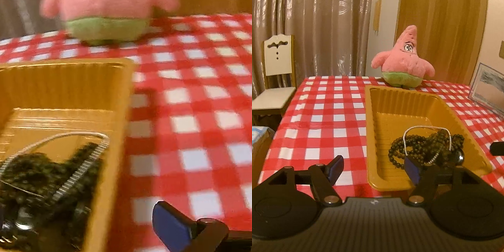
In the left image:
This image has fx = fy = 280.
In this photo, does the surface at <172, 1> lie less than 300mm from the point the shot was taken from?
no
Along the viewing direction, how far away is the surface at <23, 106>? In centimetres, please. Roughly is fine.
39cm from the camera.
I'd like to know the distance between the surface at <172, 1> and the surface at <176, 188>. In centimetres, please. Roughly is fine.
About 33cm, straight-line.
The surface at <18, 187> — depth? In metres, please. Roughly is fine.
It's roughly 0.25m from the lens.
